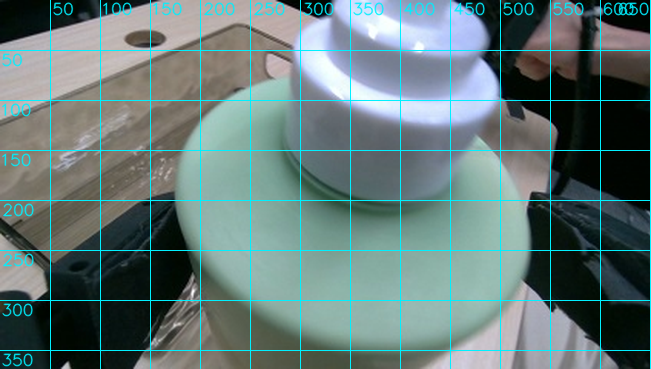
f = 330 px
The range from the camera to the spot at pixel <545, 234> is 3.1 inches.
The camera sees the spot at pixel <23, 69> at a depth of 14.1 inches.
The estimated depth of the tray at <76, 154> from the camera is 10.1 inches.
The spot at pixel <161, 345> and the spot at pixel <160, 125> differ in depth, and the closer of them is the spot at pixel <161, 345>.
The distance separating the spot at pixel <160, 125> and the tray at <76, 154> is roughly 3.0 inches.
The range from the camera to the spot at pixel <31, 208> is 9.7 inches.
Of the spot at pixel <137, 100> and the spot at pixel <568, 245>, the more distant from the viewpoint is the spot at pixel <137, 100>.
